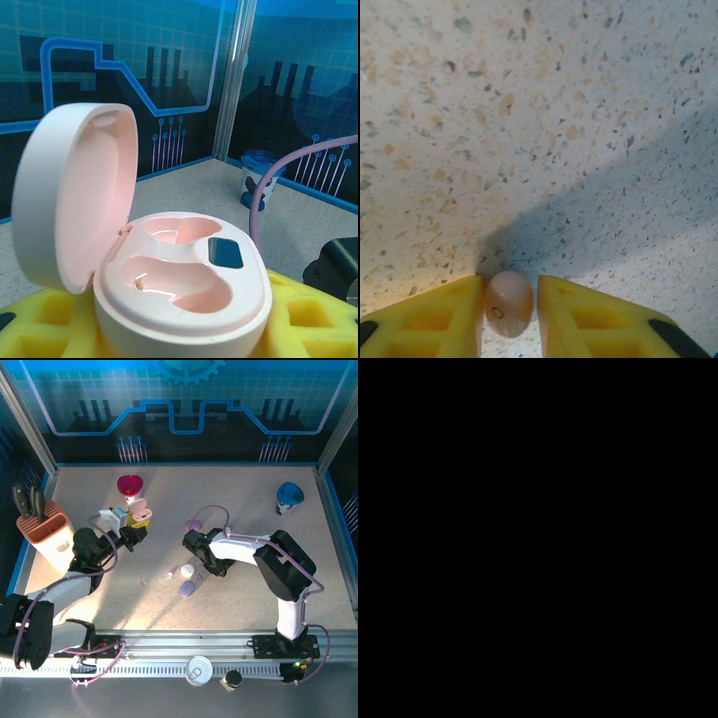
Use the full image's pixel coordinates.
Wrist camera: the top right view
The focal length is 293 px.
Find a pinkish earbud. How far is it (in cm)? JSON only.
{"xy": [508, 304], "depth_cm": 8.5}
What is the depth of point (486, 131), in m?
0.07
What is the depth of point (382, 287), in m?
0.08
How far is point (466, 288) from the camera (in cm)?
8.0
